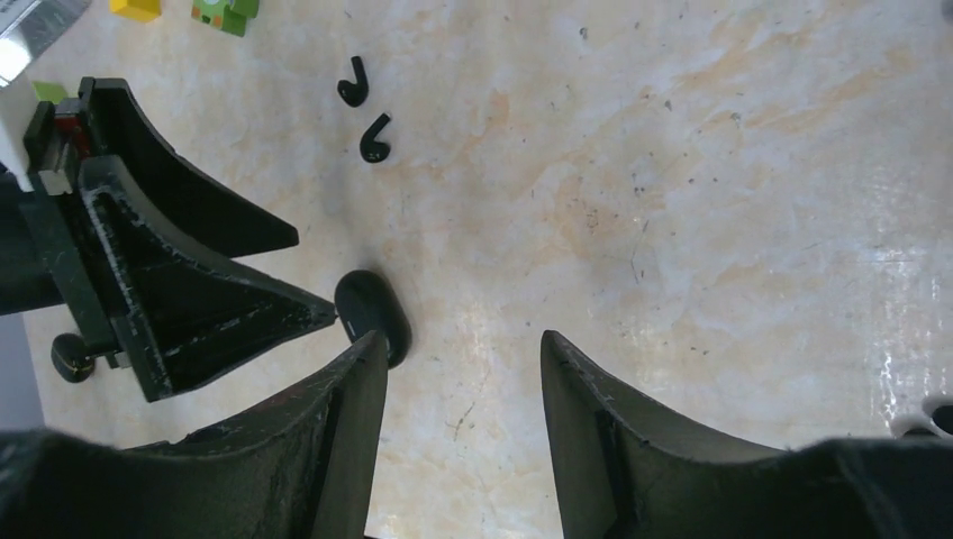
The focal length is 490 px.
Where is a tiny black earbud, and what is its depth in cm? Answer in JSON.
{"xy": [352, 90], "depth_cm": 30.1}
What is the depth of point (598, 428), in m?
0.082
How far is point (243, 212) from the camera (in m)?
0.276
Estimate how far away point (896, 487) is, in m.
0.032
